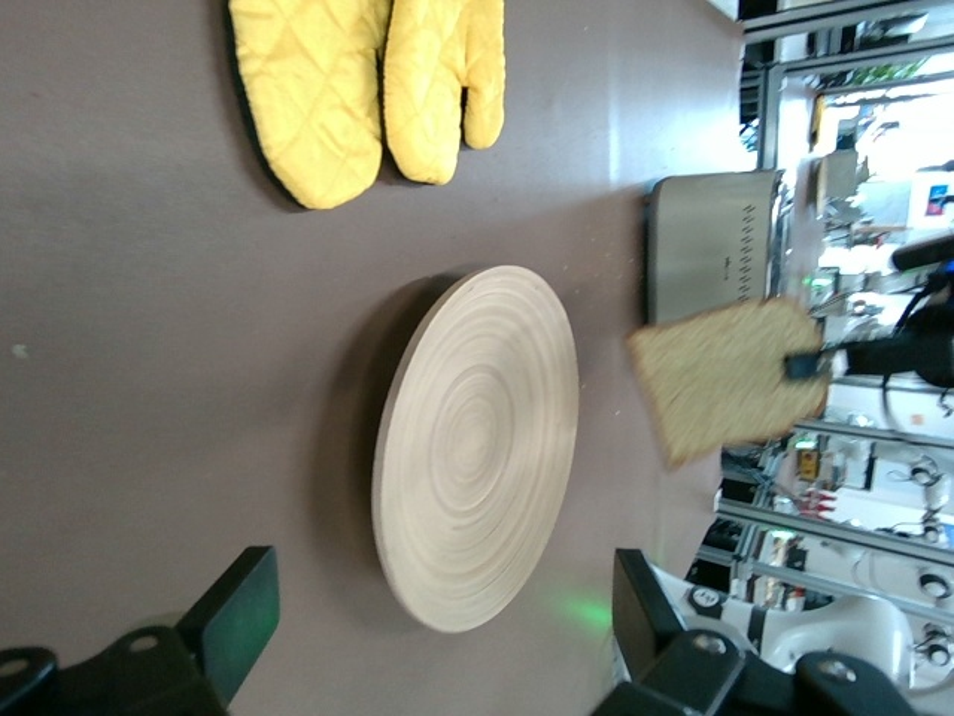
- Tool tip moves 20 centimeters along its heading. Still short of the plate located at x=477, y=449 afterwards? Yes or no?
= yes
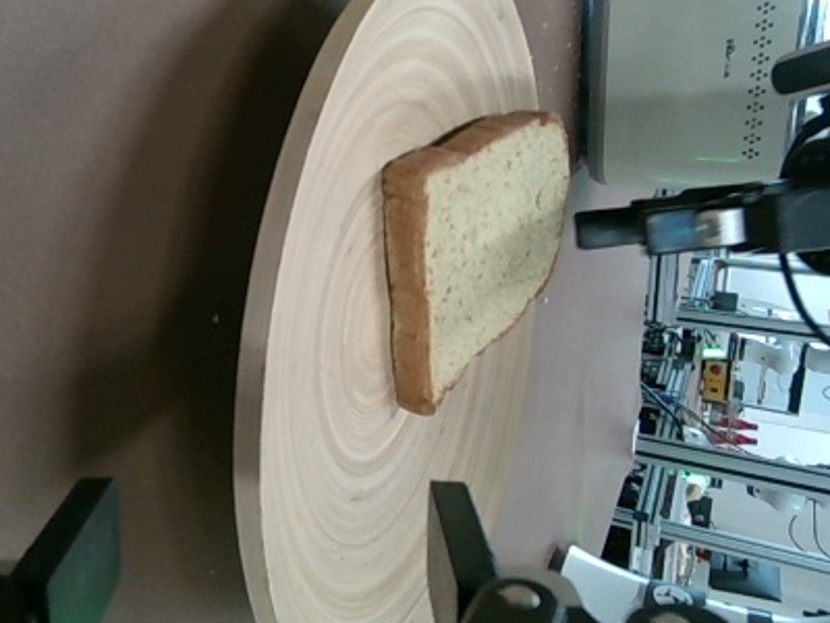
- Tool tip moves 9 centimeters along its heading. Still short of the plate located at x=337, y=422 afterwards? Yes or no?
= yes
